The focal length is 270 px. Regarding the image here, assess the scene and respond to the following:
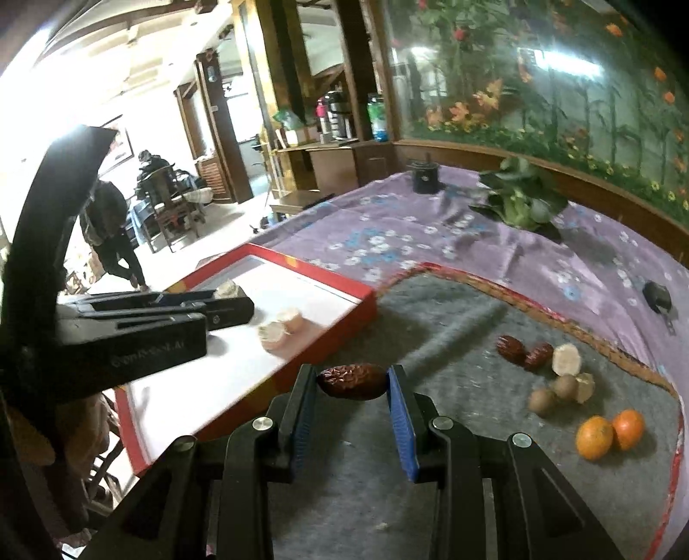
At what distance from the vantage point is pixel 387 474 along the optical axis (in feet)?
0.489

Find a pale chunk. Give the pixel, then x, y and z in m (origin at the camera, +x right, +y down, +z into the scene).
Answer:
(566, 359), at (0.174, 0.043, 0.155)

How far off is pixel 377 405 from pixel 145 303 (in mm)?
178

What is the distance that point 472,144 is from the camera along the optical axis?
106.2cm

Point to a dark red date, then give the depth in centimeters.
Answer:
(352, 381), 11.5 centimeters

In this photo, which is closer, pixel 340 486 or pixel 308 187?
pixel 340 486

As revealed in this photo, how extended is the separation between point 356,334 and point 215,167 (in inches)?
168.48

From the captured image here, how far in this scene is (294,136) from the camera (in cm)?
170.9

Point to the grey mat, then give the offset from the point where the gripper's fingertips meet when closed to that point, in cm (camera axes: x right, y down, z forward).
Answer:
(452, 327), offset (9.6, -1.7, 10.3)

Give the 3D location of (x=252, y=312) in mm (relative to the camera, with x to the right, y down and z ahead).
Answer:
(-64, 4, 171)

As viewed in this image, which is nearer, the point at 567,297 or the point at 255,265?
the point at 567,297

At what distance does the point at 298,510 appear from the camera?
13.7 cm

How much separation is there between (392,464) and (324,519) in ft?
0.197

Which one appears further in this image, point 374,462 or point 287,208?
point 287,208

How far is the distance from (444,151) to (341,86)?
1030 millimetres

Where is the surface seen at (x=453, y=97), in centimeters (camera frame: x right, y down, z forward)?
(54.3, -106.7, 96.3)

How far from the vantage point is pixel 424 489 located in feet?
0.448

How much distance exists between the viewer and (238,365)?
22.8cm

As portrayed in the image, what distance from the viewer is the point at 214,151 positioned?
3070mm

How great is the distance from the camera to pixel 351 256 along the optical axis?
0.367 meters
